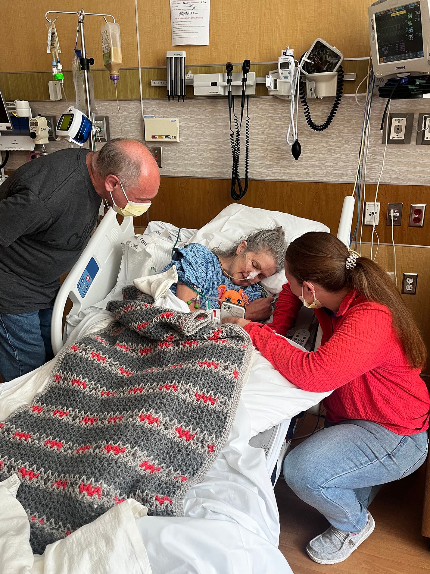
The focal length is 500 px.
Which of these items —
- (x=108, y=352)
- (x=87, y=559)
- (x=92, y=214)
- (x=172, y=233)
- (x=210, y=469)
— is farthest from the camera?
(x=172, y=233)

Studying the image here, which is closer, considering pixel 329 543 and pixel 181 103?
pixel 329 543

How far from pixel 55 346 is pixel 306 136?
1772mm

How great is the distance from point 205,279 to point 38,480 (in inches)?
45.5

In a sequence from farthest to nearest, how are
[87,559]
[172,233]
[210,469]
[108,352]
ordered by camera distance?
[172,233] > [108,352] > [210,469] > [87,559]

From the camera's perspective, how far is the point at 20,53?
3.35 meters

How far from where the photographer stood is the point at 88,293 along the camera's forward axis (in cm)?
212

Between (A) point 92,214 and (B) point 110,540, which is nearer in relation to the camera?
(B) point 110,540

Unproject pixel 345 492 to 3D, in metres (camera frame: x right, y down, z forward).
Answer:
(0.45, 0.71, 1.71)

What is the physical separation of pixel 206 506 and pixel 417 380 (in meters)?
0.90

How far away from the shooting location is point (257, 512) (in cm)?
127

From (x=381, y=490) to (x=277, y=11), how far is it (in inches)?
96.2

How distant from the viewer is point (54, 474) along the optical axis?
4.13ft

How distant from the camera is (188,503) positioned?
1260 mm

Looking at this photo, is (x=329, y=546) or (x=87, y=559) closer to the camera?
(x=87, y=559)

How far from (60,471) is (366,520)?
3.80ft

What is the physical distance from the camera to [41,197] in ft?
6.01

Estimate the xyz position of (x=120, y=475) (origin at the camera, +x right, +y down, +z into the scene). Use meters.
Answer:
(-0.22, 0.45, 1.17)

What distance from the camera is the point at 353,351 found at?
1.51 m

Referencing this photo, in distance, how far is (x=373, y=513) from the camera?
1.99m

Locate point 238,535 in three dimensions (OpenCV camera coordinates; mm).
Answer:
(51, 545, 1082)

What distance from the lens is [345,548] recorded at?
176 centimetres

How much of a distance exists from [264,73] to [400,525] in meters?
2.31
